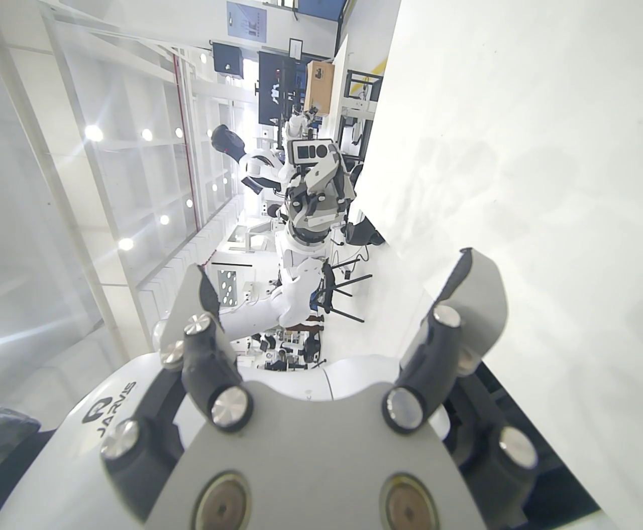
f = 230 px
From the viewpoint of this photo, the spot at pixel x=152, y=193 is 380.2 centimeters away.
